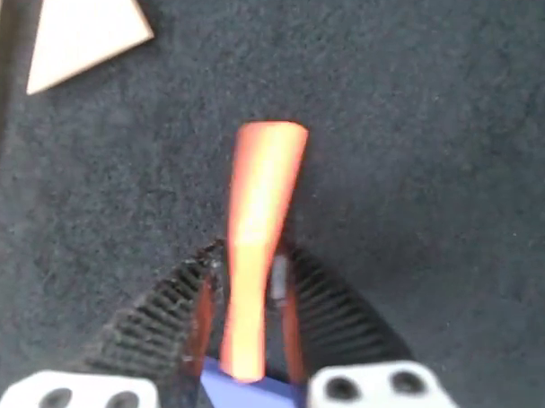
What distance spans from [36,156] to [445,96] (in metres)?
0.118

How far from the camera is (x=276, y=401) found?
143mm

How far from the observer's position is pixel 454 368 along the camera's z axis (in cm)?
15.4

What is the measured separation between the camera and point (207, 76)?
110 millimetres

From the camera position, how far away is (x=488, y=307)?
146mm

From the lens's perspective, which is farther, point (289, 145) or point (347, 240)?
point (347, 240)

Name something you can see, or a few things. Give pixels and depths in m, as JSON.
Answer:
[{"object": "tan triangle", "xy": [83, 29], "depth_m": 0.100}]

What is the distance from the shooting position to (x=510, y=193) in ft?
0.428

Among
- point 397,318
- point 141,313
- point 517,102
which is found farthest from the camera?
point 397,318

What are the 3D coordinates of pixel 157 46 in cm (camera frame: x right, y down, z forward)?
(-3.0, -4.2, 10.7)

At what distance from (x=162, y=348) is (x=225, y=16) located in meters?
0.082

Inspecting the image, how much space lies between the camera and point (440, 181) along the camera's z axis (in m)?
0.127

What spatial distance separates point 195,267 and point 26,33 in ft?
0.245

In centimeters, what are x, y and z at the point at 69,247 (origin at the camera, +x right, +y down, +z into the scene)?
(-6.3, 1.3, 12.5)

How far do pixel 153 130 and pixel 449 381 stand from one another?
5.49 inches

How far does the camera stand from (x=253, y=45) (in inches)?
4.26

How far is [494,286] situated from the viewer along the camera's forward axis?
143 mm

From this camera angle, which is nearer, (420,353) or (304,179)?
(304,179)
